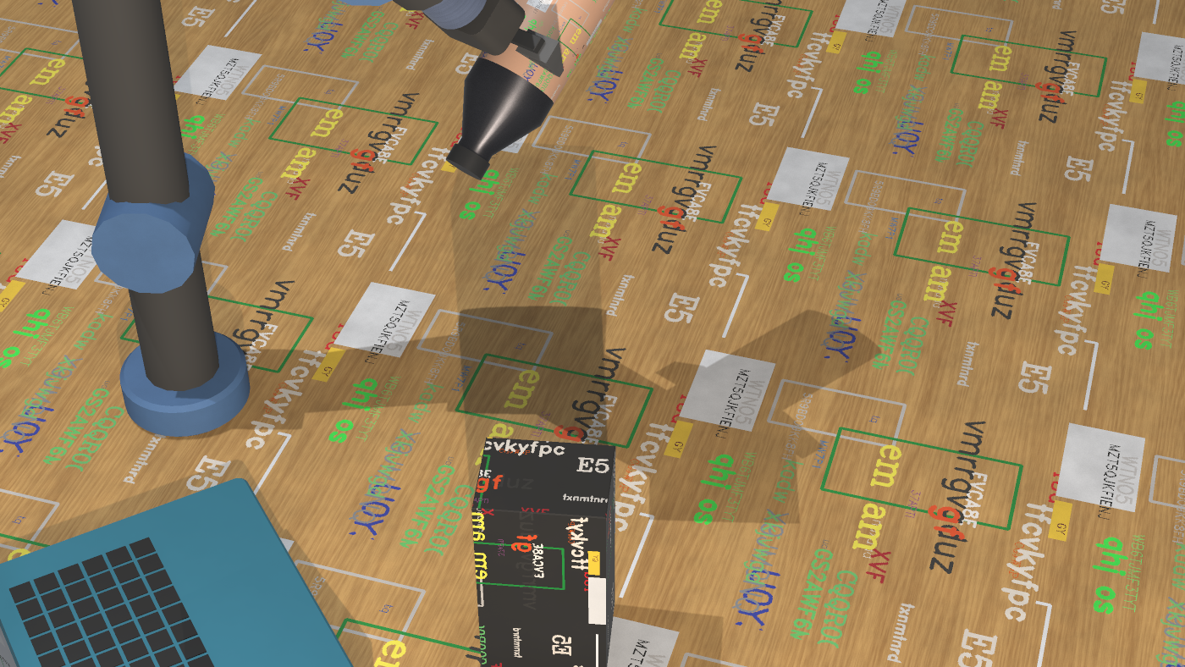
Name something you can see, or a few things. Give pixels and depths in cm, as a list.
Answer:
- bottle [520, 83]: 140.3 cm

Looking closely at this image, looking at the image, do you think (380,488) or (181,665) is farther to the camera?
(380,488)

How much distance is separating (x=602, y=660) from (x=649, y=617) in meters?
0.070

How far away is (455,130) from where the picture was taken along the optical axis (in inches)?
77.28

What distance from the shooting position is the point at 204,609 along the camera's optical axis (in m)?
1.478

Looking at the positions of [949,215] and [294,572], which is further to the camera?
[949,215]

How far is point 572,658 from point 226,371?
0.415 meters

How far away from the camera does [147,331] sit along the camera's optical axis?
1.588 metres

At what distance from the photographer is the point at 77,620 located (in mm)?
1470

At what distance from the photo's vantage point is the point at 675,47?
2.074m

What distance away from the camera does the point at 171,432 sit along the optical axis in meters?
1.627

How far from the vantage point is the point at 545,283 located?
178.3 centimetres

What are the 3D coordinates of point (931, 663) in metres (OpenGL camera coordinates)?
(0.251, -0.244, -1.452)

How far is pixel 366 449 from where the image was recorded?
1624 mm

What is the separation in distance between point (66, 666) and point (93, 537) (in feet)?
0.419

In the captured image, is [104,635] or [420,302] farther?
[420,302]

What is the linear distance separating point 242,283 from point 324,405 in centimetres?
18.5

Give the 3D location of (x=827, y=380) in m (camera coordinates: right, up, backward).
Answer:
(0.201, -0.040, -1.684)
